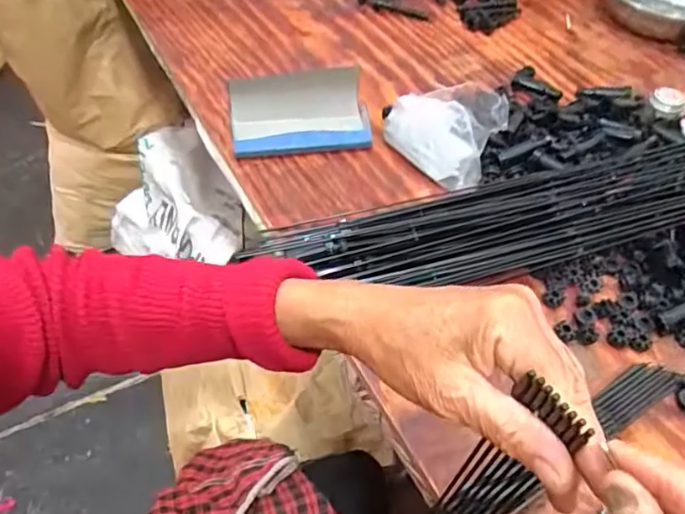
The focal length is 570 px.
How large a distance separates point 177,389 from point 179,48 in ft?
1.89

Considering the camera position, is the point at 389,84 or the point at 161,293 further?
the point at 389,84

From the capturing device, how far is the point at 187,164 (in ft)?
3.49

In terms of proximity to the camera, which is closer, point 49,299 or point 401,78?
point 49,299

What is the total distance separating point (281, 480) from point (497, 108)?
46.3 centimetres

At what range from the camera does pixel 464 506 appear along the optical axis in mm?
407

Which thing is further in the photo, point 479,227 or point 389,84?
point 389,84

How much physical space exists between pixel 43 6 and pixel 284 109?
0.65 metres

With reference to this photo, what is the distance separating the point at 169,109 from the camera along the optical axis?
1.21 meters

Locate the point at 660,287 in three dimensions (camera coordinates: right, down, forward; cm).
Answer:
(30.3, 2.9, 54.0)

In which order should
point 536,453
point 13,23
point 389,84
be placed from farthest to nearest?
point 13,23 > point 389,84 > point 536,453

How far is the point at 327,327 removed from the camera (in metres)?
0.29

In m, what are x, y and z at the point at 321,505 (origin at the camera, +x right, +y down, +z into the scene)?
(-0.023, 0.268, 0.611)

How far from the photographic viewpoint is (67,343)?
0.32 metres

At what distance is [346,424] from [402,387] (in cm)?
55.7

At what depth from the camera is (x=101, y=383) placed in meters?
1.27

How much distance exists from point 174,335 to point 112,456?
95.8 cm

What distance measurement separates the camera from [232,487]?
0.60 m

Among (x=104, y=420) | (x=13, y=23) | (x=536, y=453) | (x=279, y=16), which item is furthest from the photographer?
(x=104, y=420)

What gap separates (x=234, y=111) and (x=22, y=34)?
658mm

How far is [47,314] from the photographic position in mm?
313

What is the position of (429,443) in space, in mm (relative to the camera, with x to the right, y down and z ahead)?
(69, 149, 452)

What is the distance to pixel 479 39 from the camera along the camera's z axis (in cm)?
84.8
